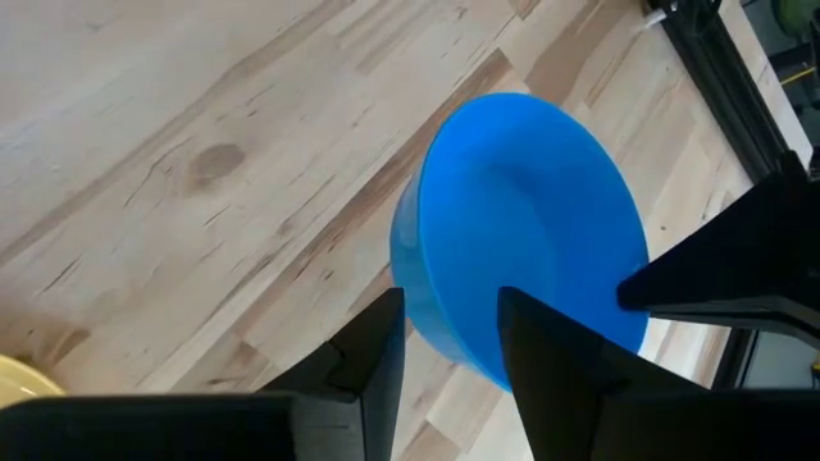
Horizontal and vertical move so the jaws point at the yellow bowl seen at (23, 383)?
175 mm left and 63 mm down to line up with the yellow bowl seen at (23, 383).
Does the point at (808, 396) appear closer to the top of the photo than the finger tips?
No.
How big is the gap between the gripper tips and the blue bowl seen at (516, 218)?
103 mm from the fingertips.
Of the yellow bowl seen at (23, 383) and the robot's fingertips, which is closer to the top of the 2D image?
The robot's fingertips are nearer the top of the 2D image than the yellow bowl seen at (23, 383).
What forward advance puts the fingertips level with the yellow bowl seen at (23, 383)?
Approximately 45 mm.
